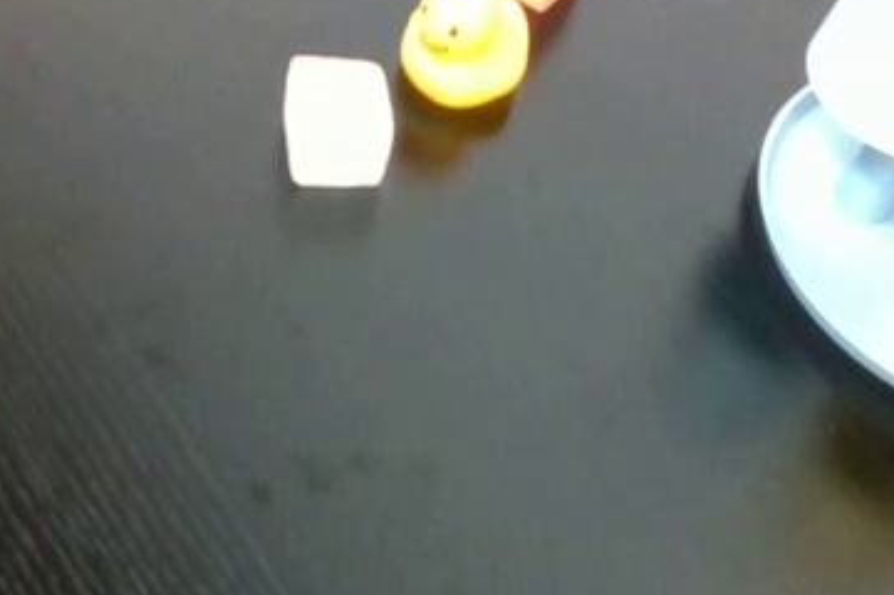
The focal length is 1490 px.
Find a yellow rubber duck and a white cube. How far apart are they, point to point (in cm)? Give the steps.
Yellow rubber duck: at (466, 33), depth ~ 58.6 cm
White cube: at (335, 95), depth ~ 56.0 cm
Gap in the image plane ~ 5.8 cm
Depth gap = 58.6 - 56.0 = 2.6 cm
Straight-line distance = sqrt(gap in the image plane**2 + depth gap**2) = sqrt(5.8**2 + 2.6**2) = 6.4 cm
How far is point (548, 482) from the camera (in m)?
0.507
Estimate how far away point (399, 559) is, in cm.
48.1
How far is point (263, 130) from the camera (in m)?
0.566
